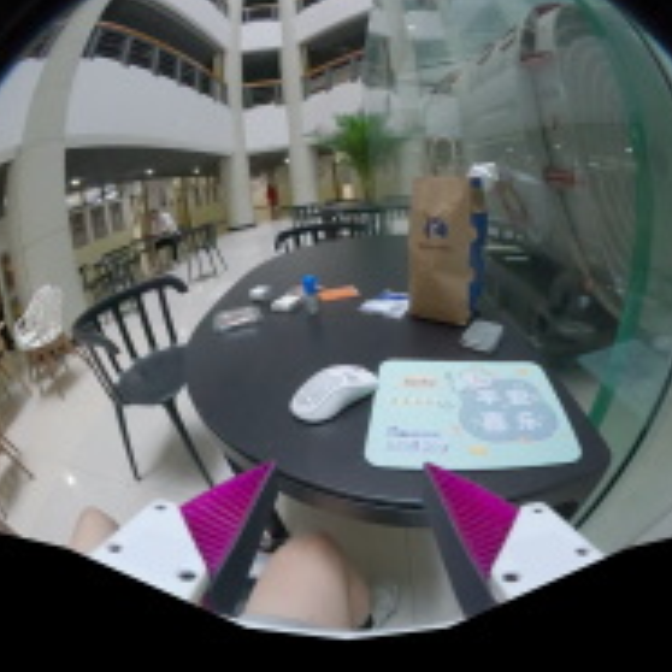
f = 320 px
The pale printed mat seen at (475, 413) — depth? That's 36.8 cm.
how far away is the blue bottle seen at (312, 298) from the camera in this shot It's 71.4 cm away.
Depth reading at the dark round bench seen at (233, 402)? Maybe 44.9 cm.
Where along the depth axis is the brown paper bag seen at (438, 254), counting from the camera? About 55.3 cm.
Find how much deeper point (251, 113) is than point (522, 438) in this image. By about 651.1 cm.
